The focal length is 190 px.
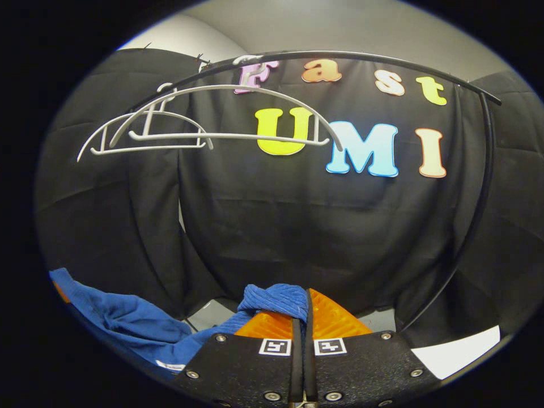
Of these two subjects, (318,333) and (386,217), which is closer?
(318,333)

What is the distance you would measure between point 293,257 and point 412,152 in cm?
92.1

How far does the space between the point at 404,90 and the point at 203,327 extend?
207.1 cm

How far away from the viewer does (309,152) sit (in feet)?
2.927

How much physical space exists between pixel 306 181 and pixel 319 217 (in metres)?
0.222

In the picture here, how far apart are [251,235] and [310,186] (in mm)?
446

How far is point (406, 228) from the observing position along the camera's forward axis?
29.90 inches

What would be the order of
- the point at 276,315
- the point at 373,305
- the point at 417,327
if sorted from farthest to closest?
1. the point at 373,305
2. the point at 417,327
3. the point at 276,315

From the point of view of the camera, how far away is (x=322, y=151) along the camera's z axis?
0.870 m

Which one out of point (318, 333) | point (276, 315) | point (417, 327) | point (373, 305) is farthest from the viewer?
point (373, 305)

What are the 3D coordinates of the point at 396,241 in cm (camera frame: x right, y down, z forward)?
(66.8, 23.3, 79.0)

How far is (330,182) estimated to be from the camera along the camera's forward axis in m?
0.869

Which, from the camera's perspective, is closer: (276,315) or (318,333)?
(318,333)

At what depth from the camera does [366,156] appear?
0.792 m

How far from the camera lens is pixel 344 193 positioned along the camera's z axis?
2.789 ft

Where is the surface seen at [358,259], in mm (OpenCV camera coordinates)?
(461, 348, 860)

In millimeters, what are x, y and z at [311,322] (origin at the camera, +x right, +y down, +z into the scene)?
(20, 80, 85)

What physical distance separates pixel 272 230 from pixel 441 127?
119.5 cm

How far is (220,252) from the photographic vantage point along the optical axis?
3.574ft

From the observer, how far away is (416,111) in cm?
62.8

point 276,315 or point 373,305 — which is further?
point 373,305

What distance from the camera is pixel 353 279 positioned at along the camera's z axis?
897mm

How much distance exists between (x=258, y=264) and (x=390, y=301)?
3.346 ft
